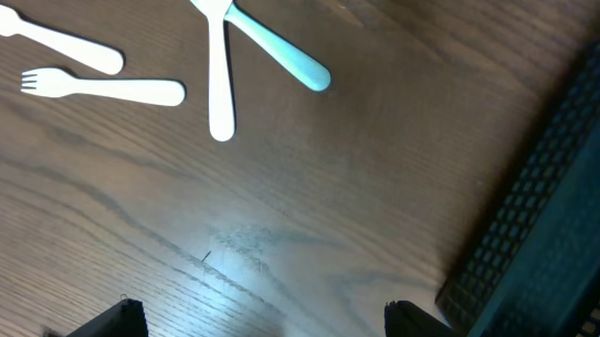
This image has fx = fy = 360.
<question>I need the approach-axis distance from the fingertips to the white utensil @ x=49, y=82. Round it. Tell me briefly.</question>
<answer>11 in ahead.</answer>
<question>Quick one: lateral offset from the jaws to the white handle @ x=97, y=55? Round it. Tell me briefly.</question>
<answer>My estimate is 6 in to the left.</answer>
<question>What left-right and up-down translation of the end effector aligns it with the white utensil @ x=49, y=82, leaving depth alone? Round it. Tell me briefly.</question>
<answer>Needs 8 in to the left and 1 in up to point at the white utensil @ x=49, y=82.</answer>
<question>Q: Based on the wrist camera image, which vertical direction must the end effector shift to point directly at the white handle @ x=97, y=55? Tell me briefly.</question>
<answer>Shift up.</answer>
